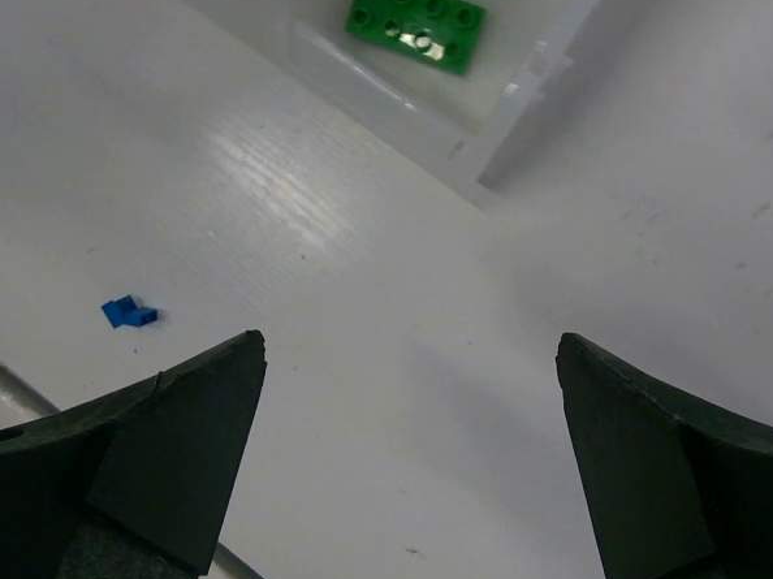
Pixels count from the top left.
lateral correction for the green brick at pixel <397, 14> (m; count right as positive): -0.01
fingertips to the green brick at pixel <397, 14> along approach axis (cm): 18
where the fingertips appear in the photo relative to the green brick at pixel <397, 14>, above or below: below
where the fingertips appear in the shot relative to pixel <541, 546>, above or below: above
